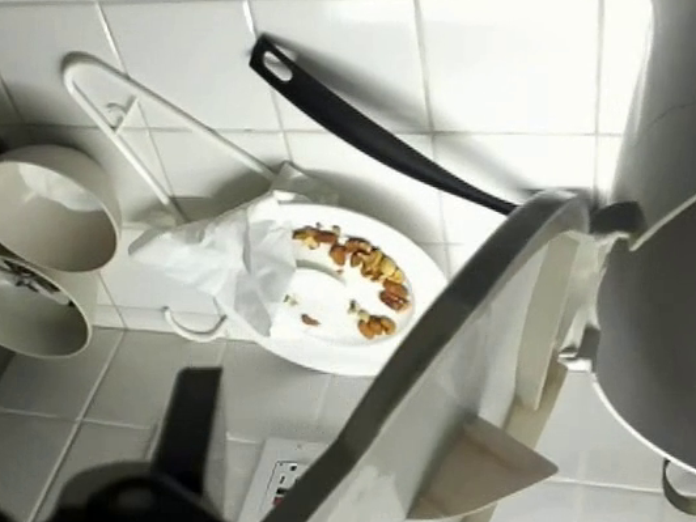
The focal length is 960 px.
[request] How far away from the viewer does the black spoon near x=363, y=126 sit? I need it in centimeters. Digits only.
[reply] 64.2
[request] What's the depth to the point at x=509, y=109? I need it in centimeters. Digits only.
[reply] 64.2
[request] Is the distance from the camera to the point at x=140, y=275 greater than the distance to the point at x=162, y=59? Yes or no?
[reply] yes
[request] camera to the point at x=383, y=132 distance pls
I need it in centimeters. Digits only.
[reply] 64.3
